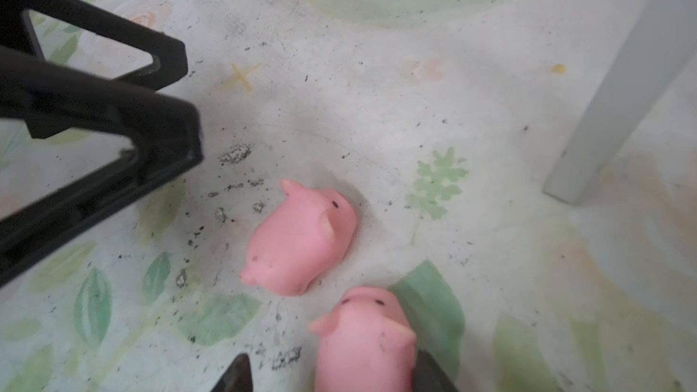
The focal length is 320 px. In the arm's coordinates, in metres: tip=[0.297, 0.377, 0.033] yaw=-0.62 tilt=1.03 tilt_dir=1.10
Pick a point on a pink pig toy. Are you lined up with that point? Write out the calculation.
Pink pig toy: pixel (301, 240)
Where the gripper would land, going straight down: (344, 374)
Error right in the image ≈ -0.009 m
Error up in the image ≈ 0.039 m
Image right, in the arm's axes = (cos(yaw), sin(yaw)) = (cos(-0.62), sin(-0.62)) = (0.814, -0.581)
Image up, in the arm's axes = (-sin(yaw), cos(yaw)) = (0.581, 0.814)
Move = error right × image right + error up × image up = -0.009 × (0.814, -0.581) + 0.039 × (0.581, 0.814) = (0.015, 0.037) m
New position = tip + move = (0.297, 0.377) + (0.015, 0.037) = (0.312, 0.414) m
Length of the move = √(0.015² + 0.037²) = 0.040 m
Lined up (within 0.02 m)? 0.040 ≥ 0.02, so no
